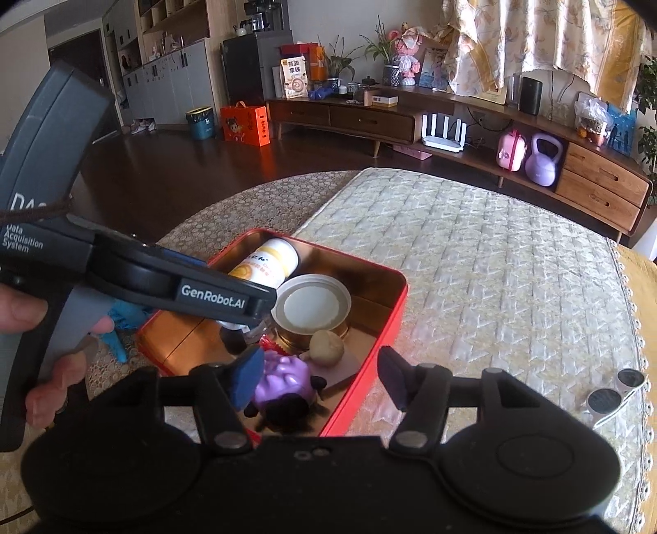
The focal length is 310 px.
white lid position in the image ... (312,308)
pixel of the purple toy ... (281,378)
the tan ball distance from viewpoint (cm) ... 24
